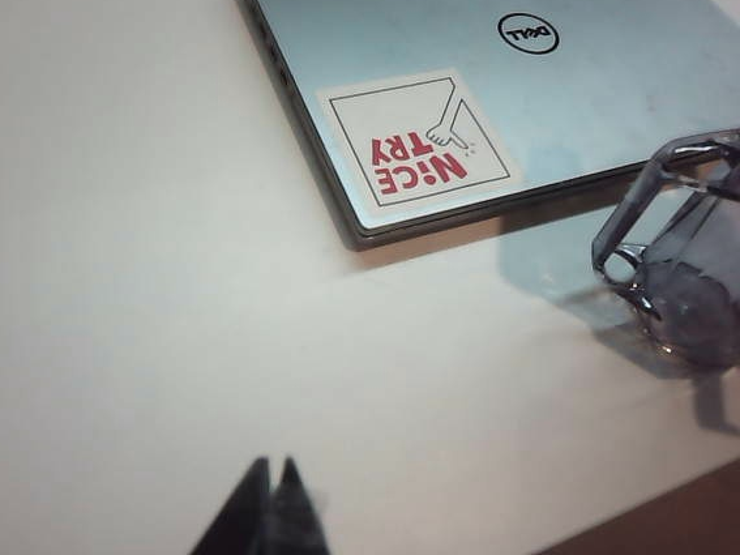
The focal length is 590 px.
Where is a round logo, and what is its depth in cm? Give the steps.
Position in the image: (524, 31)
Endpoints: (500, 19), (556, 47)
Apparent size = √((556 − 500)² + (47 − 19)²) = 63 px
Physical size ≈ 4.0 cm
Distance from the camera = focal length × physical size / apparent size = 590 × 4.0 / 63 = 37.5 cm
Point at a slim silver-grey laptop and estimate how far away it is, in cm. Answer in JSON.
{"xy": [474, 75], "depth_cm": 35.6}
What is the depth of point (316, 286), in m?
0.288
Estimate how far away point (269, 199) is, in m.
0.314
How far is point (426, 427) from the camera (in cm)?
25.7
